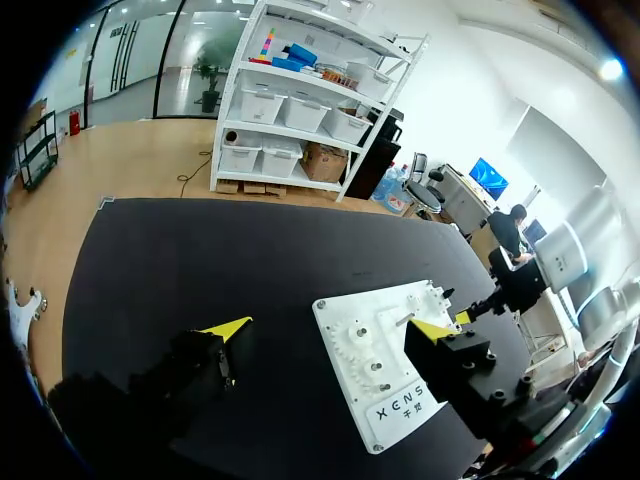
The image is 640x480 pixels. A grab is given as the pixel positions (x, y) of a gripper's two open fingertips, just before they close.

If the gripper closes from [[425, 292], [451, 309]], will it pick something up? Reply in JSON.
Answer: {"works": false, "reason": "slips"}

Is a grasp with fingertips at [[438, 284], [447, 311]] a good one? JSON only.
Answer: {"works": true}

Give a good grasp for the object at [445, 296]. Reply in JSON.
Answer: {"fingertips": [[429, 288], [454, 303]]}

